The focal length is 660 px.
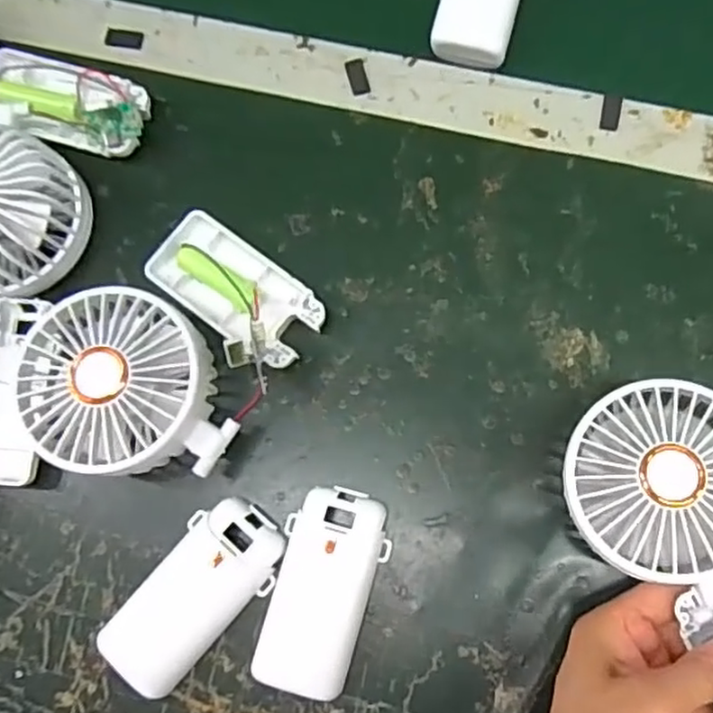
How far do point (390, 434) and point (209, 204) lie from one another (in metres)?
0.166

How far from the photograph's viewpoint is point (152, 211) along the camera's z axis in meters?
0.392

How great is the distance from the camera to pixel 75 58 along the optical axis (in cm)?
41.7

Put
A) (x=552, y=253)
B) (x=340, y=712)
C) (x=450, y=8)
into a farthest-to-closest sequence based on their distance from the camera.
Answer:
(x=450, y=8) → (x=552, y=253) → (x=340, y=712)

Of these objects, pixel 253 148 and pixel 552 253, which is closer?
pixel 552 253

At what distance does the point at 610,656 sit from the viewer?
0.256m

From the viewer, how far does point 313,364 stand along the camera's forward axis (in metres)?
0.350

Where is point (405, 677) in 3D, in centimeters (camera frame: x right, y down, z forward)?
(2.5, 15.2, 30.5)

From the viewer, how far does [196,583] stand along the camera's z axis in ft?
1.039

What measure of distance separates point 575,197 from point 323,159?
143mm

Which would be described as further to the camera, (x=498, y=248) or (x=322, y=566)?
(x=498, y=248)

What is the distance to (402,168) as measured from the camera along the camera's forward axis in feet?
1.218

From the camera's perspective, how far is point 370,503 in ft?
1.043

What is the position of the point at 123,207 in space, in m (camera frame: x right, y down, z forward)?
(-0.126, -0.083, 0.393)

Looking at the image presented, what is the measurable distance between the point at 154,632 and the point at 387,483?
0.418ft

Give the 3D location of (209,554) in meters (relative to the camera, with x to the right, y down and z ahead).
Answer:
(-0.066, 0.094, 0.318)

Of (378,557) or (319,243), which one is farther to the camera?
(319,243)

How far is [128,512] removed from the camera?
34.7 cm

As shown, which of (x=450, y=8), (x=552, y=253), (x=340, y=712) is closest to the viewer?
(x=340, y=712)

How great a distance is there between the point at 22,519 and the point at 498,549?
24.1 cm

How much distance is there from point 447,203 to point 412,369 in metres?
0.095

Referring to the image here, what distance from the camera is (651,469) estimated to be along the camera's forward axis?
269 mm

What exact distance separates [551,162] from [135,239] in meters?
0.234
